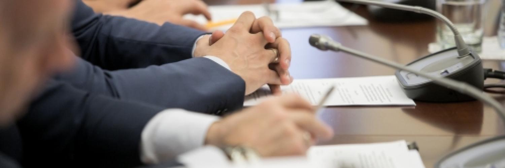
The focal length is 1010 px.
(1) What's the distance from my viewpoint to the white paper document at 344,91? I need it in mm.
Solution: 1477 millimeters
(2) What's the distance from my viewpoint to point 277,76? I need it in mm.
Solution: 1515 millimeters
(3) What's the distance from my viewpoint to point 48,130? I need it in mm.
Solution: 1296 millimeters
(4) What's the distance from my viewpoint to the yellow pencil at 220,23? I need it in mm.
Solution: 2032 millimeters
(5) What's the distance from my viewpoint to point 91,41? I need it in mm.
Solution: 1703 millimeters
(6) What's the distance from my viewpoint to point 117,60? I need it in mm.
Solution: 1685 millimeters
